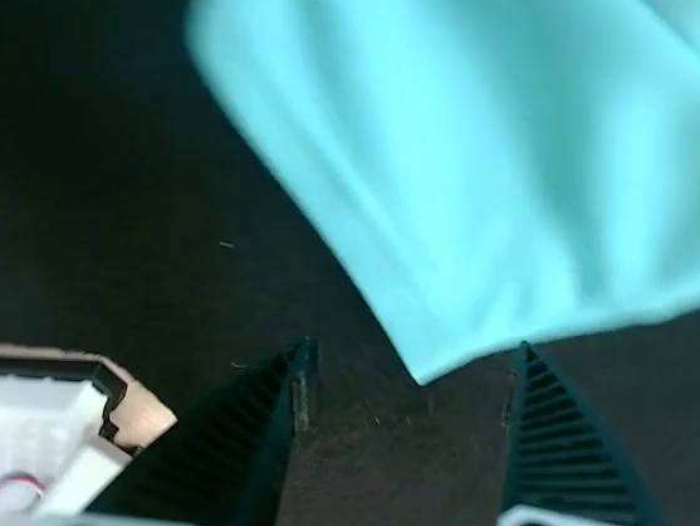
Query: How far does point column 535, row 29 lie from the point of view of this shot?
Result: About 12.2 centimetres
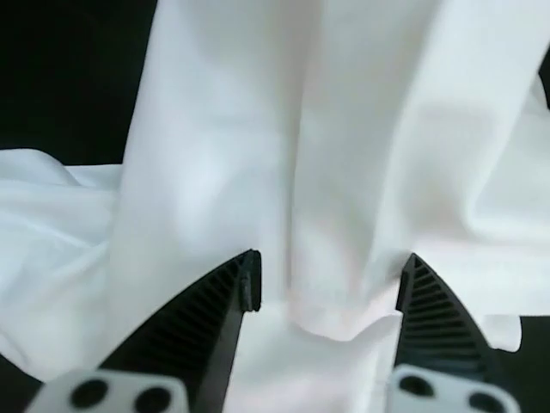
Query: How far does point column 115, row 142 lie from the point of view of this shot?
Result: About 18.3 centimetres
